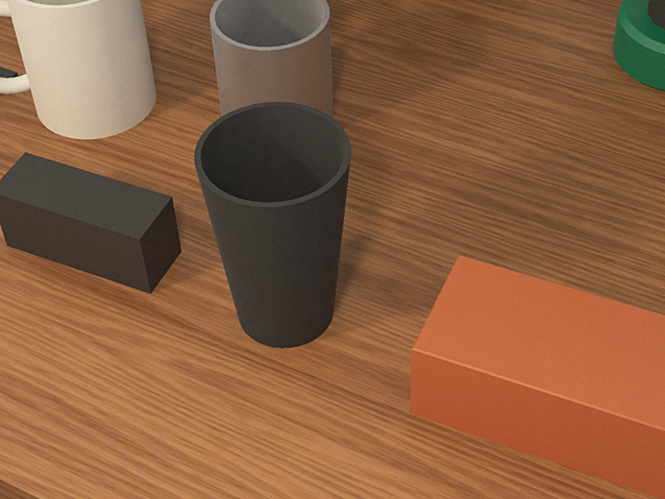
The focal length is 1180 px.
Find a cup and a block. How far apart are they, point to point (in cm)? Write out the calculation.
Cup: pixel (278, 237), depth: about 54.6 cm
Block: pixel (89, 222), depth: about 62.6 cm
Difference in the image plane: about 10.4 cm
Depth difference = 62.6 - 54.6 = 8.0 cm
Straight-line distance = sqrt(difference in the image plane^2 + depth difference^2) = sqrt(10.4^2 + 8.0^2) = 13.1 cm
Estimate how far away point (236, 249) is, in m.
0.561
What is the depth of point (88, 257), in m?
0.648
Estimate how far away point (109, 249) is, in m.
0.635
